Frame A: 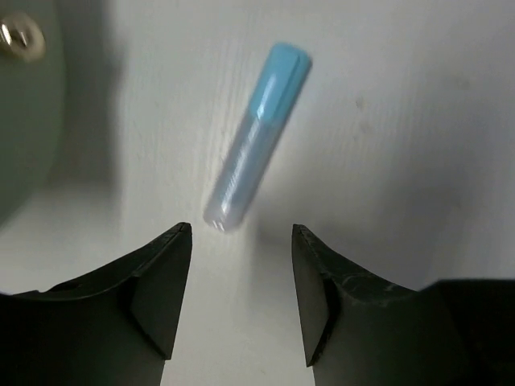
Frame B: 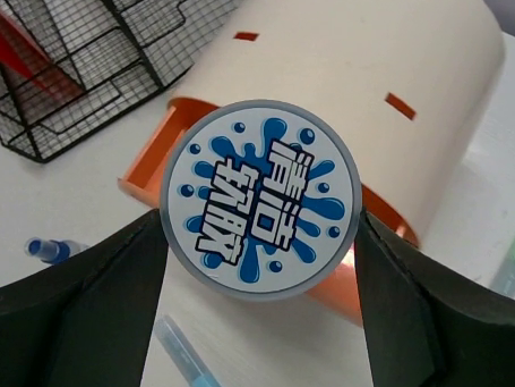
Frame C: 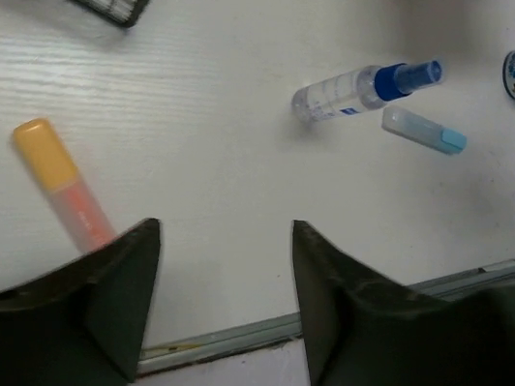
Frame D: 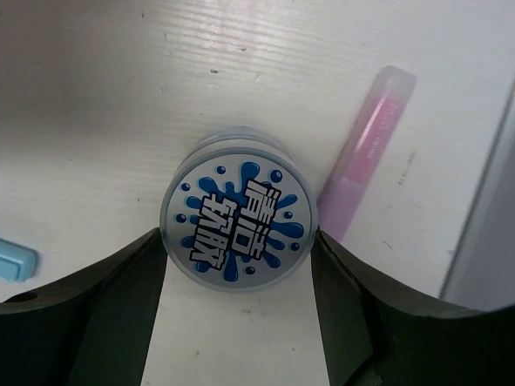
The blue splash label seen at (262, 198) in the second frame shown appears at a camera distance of 14.0 cm.
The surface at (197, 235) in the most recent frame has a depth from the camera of 14.2 cm.
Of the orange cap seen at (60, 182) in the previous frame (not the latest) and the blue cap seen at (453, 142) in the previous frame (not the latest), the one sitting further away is the blue cap.
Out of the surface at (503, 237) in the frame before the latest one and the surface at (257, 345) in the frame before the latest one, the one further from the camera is the surface at (503, 237) in the frame before the latest one.
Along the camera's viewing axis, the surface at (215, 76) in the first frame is 20.1 cm out.
